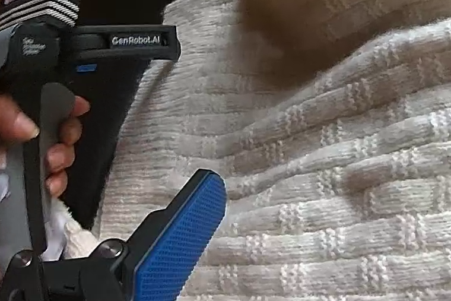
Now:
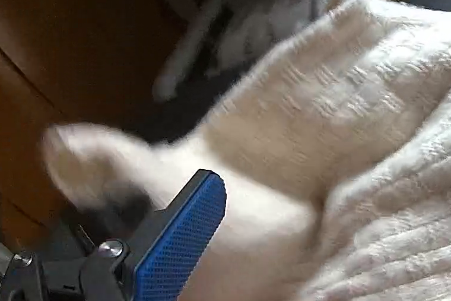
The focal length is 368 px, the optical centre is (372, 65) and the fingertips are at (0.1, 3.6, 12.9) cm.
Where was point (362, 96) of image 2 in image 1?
out of view
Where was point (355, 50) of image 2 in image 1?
out of view
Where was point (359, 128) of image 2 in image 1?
out of view
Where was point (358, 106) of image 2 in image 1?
out of view
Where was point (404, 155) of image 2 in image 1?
out of view
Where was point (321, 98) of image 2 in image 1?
out of view
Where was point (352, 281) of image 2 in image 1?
[397, 156]
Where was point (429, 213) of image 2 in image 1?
out of view
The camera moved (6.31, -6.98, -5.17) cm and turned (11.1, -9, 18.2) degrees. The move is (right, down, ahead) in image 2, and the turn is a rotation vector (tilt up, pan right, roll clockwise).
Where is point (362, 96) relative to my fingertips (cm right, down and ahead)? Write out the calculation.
In image 1: out of view, so can't triangulate
Depth ≈ 26.1 cm
Right of the camera = (x - centre x) × depth / focal length = (362 - 372) × 26.1 / 368 = -0.7 cm
Down from the camera = (y - centre y) × depth / focal length = (96 - 65) × 26.1 / 368 = 2.2 cm
From the fingertips = (right, down, depth) - fingertips = (-0.7, 2.2, 26.1) - (0.1, 3.6, 12.9) = (-0.8, -1.4, 13.2) cm
Would closing now pinch that exact spot? no
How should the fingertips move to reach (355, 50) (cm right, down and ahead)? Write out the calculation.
In image 1: out of view, so can't triangulate
Depth ≈ 27.5 cm
Right of the camera = (x - centre x) × depth / focal length = (355 - 372) × 27.5 / 368 = -1.3 cm
Down from the camera = (y - centre y) × depth / focal length = (50 - 65) × 27.5 / 368 = -1.1 cm
From the fingertips = (right, down, depth) - fingertips = (-1.3, -1.1, 27.5) - (0.1, 3.6, 12.9) = (-1.4, -4.7, 14.6) cm
Would closing now pinch that exact spot? no
